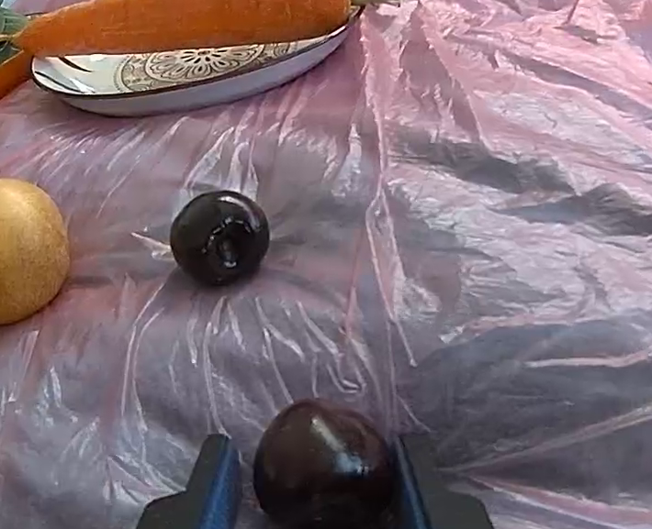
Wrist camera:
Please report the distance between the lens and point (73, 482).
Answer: 12 centimetres
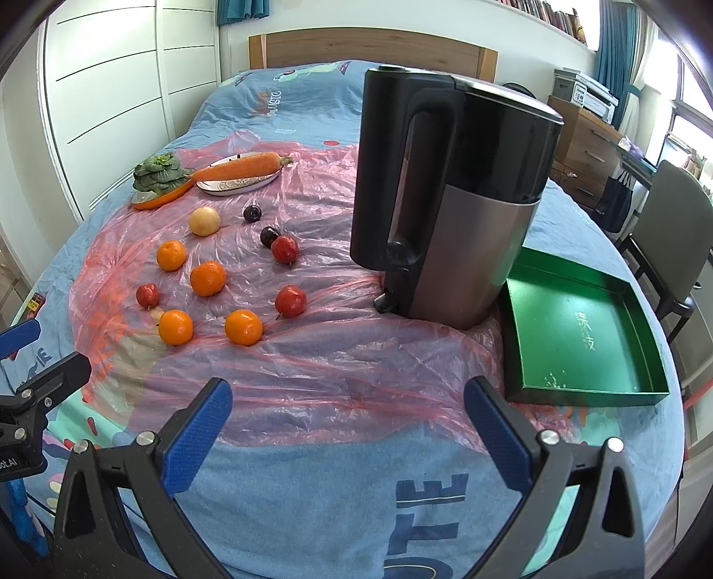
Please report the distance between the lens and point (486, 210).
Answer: 18 centimetres
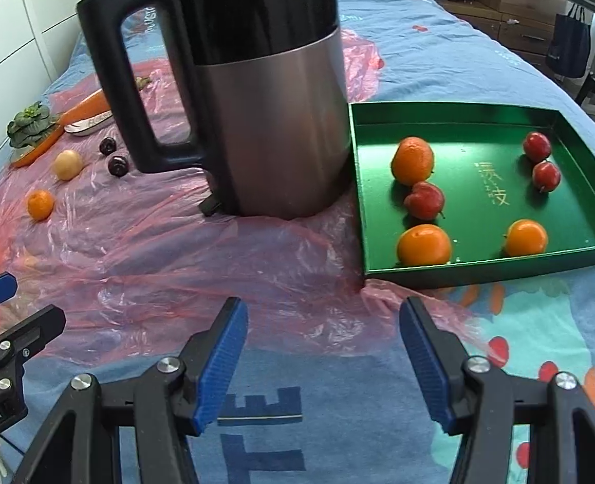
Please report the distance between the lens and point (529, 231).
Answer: 20 centimetres
